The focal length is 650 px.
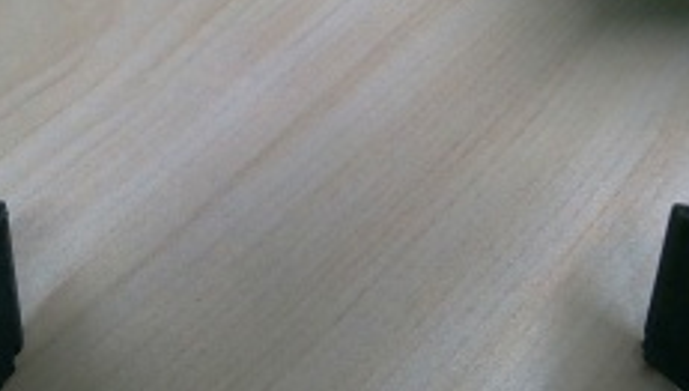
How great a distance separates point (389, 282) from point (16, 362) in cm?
5.7

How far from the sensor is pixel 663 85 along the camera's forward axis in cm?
12.4

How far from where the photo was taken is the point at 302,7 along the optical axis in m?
0.125

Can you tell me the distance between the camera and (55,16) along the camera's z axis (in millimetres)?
119

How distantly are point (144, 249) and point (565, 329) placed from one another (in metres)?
0.066

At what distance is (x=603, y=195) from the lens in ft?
0.369

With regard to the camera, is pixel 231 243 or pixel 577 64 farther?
pixel 577 64

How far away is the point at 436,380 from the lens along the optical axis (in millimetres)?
96

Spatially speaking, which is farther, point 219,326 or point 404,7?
point 404,7

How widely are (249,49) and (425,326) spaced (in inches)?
2.32

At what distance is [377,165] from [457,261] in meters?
0.021

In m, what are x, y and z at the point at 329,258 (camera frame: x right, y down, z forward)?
(-0.003, 0.010, 0.103)

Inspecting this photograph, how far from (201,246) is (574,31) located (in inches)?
3.19

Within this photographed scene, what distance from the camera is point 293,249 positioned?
4.05 inches

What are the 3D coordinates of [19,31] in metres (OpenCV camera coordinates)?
(-0.062, -0.031, 0.116)

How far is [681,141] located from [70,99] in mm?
108

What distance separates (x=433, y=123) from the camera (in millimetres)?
116

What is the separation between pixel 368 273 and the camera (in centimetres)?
10.3

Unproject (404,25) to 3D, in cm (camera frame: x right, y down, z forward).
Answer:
(1.1, -3.2, 12.5)

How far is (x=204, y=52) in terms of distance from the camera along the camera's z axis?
11.8cm

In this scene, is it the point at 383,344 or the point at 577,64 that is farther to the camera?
the point at 577,64
